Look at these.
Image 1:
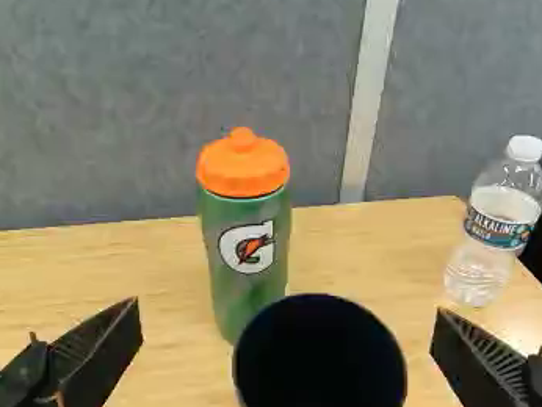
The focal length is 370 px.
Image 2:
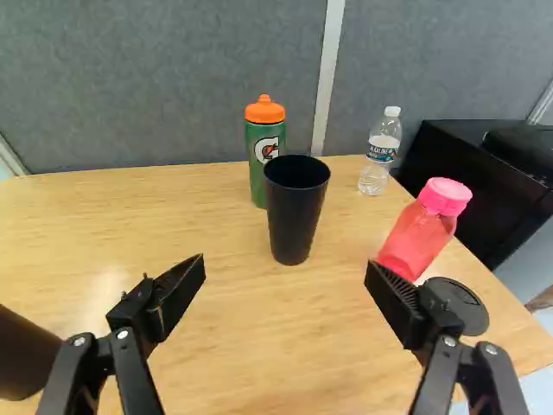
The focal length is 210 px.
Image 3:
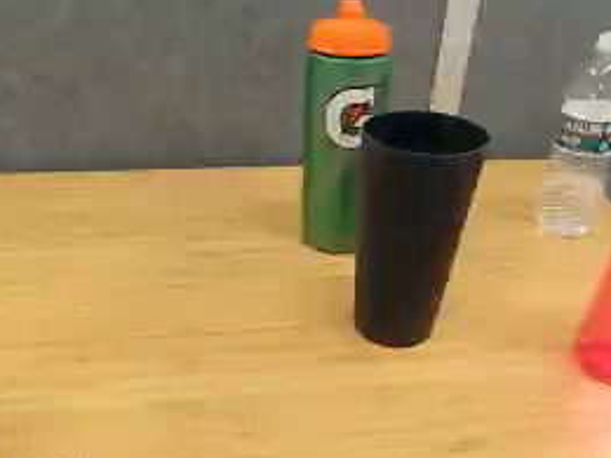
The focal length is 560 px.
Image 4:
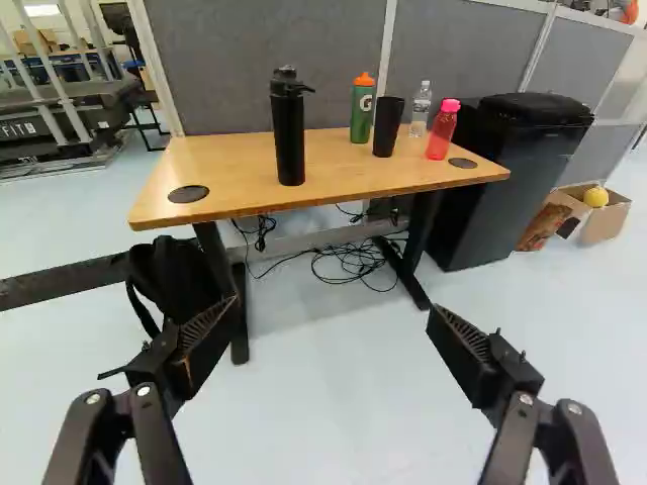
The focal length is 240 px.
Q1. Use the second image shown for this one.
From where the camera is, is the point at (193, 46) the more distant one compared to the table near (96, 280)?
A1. yes

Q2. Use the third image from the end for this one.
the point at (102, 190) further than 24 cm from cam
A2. yes

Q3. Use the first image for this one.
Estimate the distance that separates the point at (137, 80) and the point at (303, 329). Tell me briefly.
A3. It comes to 38.3 cm.

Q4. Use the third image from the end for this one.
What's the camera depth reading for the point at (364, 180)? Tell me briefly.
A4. Maybe 50.6 cm.

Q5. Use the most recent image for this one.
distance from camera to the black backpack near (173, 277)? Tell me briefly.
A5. Somewhere near 88.2 cm.

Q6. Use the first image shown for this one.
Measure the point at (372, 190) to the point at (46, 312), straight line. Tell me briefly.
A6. Around 48.6 cm, point to point.

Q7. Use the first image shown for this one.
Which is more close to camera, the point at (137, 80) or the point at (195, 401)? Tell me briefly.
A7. Closer: the point at (195, 401)

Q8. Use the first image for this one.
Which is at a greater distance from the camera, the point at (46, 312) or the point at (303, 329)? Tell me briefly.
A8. the point at (46, 312)

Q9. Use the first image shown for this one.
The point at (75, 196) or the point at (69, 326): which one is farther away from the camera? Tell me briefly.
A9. The farther one is the point at (75, 196).

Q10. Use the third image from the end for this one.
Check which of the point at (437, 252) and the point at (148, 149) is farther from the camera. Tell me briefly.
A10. It would be the point at (148, 149).

